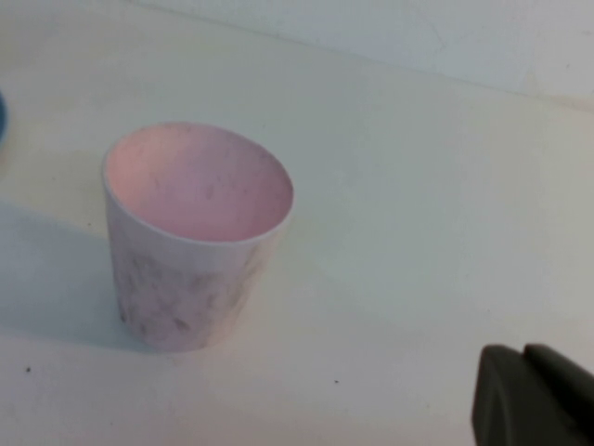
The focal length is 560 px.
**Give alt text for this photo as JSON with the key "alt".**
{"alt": "An empty pink cup with scuffed sides on a pale tabletop, with a dark gripper tip at the lower right"}

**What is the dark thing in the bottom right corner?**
It looks like the tip of the gripper.

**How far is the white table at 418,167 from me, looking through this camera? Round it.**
43 cm

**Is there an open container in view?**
Yes, there is.

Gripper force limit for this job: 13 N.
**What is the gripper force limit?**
13 N

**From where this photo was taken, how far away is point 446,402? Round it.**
28 cm

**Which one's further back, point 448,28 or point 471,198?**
Point 448,28

